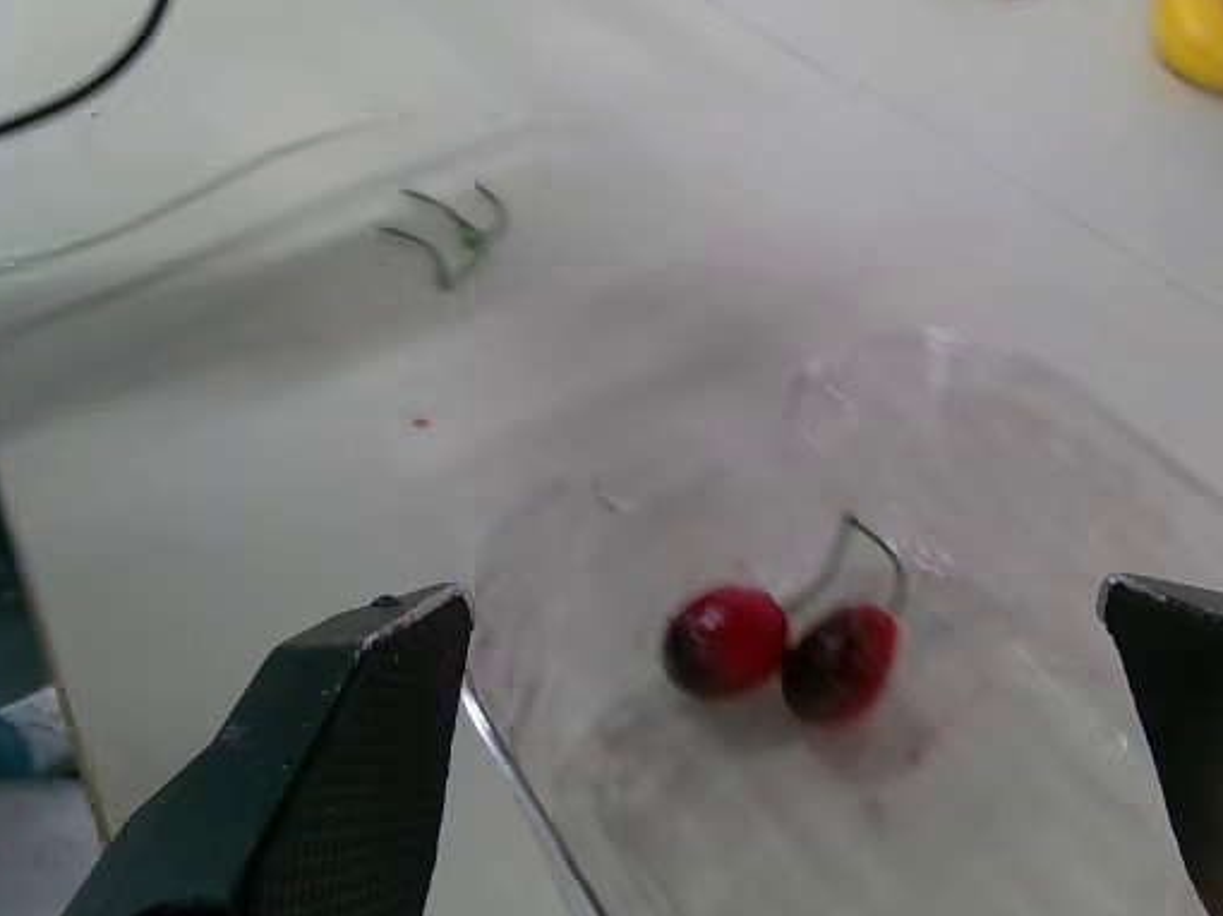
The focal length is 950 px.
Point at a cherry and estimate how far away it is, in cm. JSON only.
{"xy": [723, 643], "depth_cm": 23.0}
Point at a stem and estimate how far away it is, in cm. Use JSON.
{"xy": [852, 523], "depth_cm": 27.9}
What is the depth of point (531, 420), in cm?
31.2
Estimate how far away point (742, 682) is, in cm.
23.3
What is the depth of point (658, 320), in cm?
34.2
